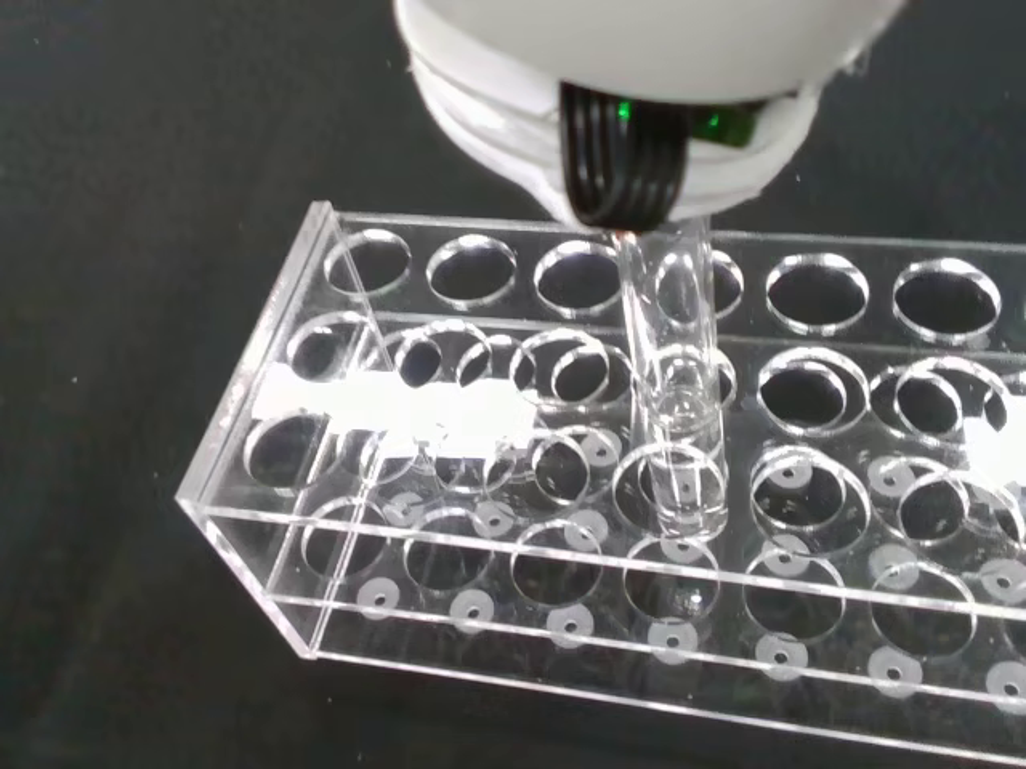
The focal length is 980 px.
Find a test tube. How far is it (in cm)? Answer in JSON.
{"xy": [664, 263], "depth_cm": 15.6}
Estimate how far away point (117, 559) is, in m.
0.263
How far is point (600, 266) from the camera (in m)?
0.293
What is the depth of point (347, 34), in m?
0.373
